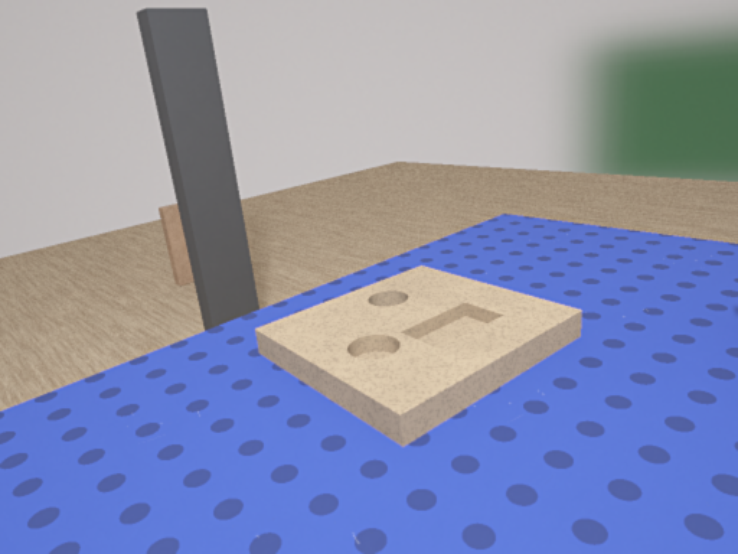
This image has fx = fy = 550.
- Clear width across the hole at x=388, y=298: 34 millimeters
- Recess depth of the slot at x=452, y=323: 12 millimeters
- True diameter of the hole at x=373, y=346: 37 millimeters
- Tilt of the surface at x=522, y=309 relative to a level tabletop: 0°
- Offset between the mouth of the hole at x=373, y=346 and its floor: 13 millimeters
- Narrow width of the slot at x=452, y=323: 38 millimeters
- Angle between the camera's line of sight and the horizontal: 20°
